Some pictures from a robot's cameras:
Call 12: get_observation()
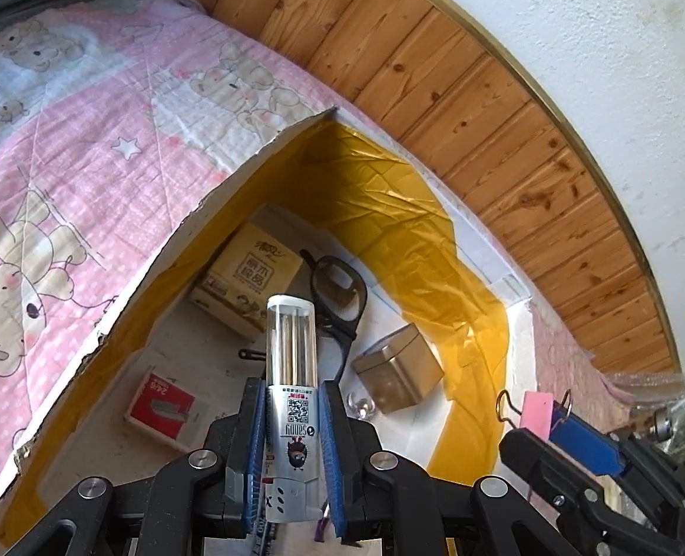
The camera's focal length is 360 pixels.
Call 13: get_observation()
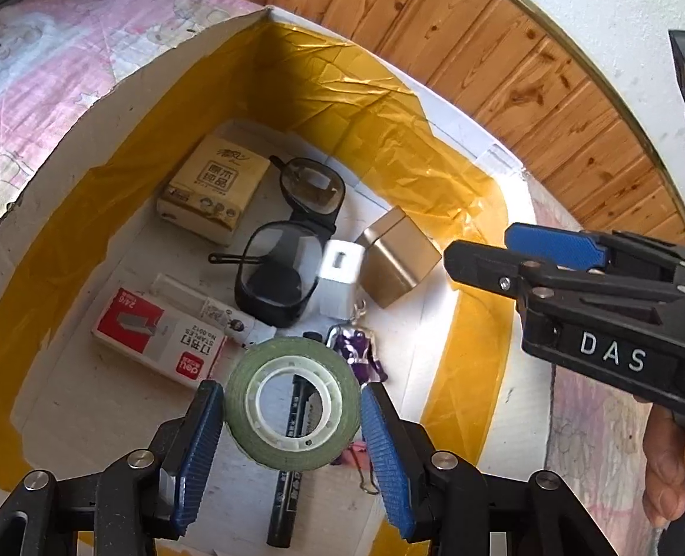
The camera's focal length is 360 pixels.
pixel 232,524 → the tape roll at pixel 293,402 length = 8.2 centimeters.
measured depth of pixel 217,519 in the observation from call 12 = 6.0 centimeters.
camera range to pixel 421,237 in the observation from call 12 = 28.6 centimeters.
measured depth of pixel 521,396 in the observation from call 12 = 22.5 centimeters.
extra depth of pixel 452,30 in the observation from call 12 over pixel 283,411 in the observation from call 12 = 27.9 centimeters.
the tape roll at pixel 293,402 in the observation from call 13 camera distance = 20.3 centimeters.
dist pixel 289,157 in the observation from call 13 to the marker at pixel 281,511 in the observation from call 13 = 25.5 centimeters.
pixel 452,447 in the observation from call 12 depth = 24.5 centimeters.
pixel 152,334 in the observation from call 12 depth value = 20.0 centimeters.
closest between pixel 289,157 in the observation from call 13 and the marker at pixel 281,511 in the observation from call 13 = The marker at pixel 281,511 in the observation from call 13.
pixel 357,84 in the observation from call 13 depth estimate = 23.6 centimeters.
